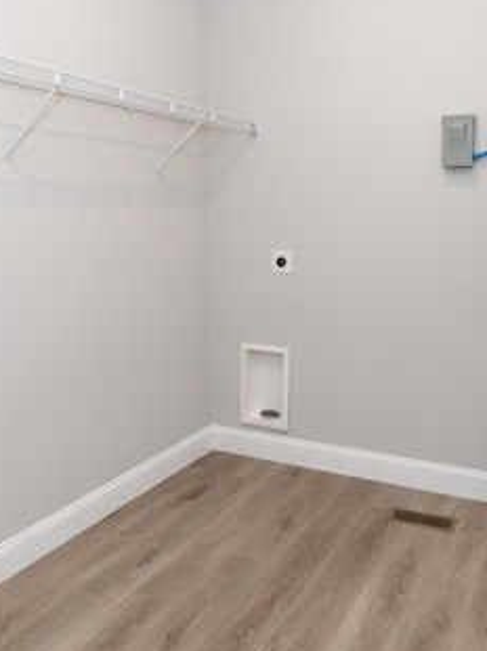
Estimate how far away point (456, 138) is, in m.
2.738
